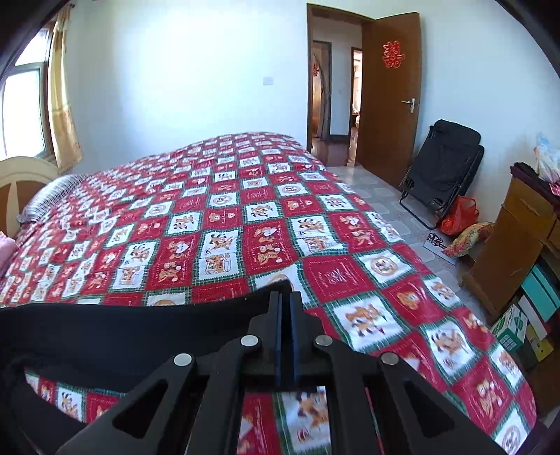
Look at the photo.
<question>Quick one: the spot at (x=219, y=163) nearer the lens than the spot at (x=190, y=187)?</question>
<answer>Nope</answer>
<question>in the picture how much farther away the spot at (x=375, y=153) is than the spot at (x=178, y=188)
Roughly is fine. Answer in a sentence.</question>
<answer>The additional distance from the camera to the spot at (x=375, y=153), beyond the spot at (x=178, y=188), is 163 centimeters.</answer>
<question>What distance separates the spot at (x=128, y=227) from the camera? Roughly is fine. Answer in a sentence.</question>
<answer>From where the picture was taken, the spot at (x=128, y=227) is about 47 centimeters away.</answer>
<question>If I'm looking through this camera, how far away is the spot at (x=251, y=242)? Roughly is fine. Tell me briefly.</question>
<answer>The scene depth at the spot at (x=251, y=242) is 42 centimeters.</answer>
